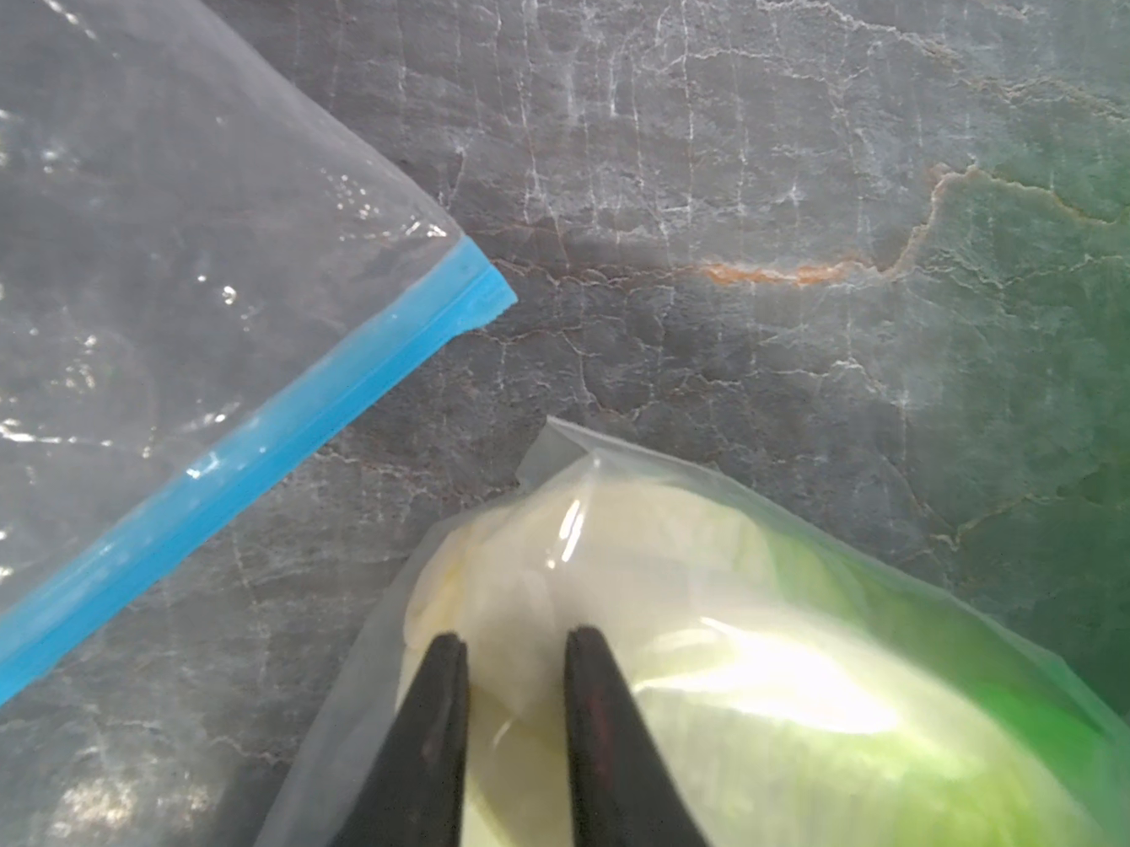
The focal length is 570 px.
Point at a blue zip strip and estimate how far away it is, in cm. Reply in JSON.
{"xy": [456, 300], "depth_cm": 10.7}
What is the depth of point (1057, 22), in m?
0.223
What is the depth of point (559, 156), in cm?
16.5
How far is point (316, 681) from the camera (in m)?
0.145
